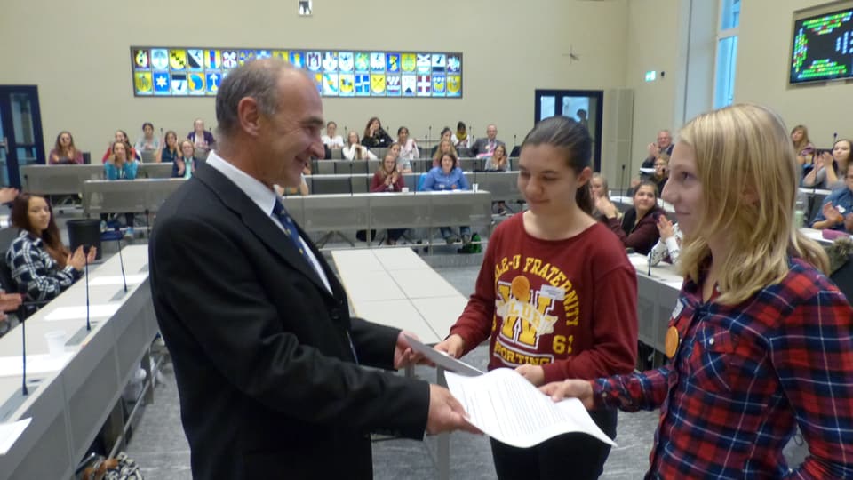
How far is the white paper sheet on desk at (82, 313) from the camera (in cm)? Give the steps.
Edge pixels: (45, 315), (117, 310)
True size ≈ 32.5 cm
Size in pixels = √((117 − 45)² + (315 − 310)²) = 72 px
Focal length ≈ 600 px
Depth = focal length × true size / size in pixels = 600 × 32.5 / 72 = 270.8 cm
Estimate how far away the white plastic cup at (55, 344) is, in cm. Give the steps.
Edge pixels: (55, 330), (55, 356)
True size ≈ 9.2 cm
Size in pixels = 356 − 330 = 26 px
Depth = focal length × true size / size in pixels = 600 × 9.2 / 26 = 212.3 cm
